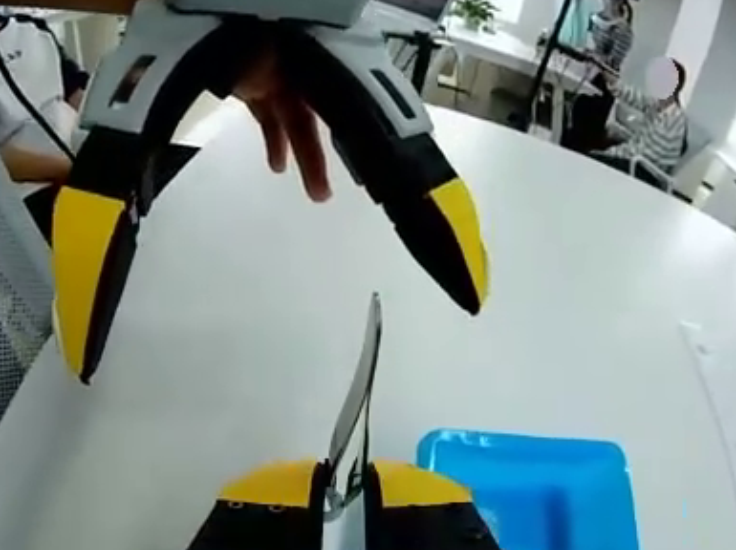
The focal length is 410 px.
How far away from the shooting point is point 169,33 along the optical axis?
0.109 metres

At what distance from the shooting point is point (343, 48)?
0.471 feet

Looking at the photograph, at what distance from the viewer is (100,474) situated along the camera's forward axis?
0.523 ft

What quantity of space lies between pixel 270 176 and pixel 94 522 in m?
0.343

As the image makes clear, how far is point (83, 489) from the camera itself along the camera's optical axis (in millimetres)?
150

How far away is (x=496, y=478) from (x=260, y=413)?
0.448 ft

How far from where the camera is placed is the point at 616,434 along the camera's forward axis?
246 millimetres

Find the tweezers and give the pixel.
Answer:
(360, 384)

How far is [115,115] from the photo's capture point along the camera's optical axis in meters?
0.098

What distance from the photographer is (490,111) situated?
261.3 cm

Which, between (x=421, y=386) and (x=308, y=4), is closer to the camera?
(x=308, y=4)

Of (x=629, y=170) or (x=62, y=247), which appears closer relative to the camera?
(x=62, y=247)

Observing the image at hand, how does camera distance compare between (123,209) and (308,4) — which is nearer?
(123,209)

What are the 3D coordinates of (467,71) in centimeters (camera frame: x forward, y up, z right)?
(278.2, 157.0, 78.1)

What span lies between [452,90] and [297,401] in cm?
329.7

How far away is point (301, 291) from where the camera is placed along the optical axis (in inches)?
11.37

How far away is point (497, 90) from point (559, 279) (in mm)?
2620

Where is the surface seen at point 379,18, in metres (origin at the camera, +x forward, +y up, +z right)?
(0.722, 0.536, 0.030)
